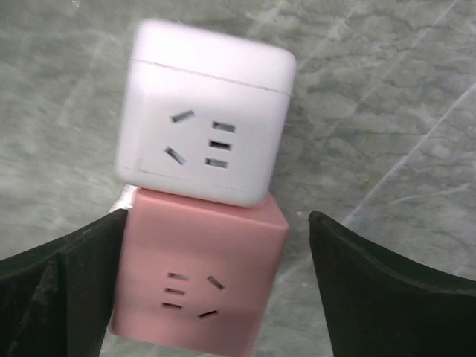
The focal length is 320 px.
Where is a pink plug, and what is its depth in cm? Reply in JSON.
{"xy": [204, 245], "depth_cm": 11.5}
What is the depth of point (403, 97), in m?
0.167
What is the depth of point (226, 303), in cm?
12.0
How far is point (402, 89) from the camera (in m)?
0.167
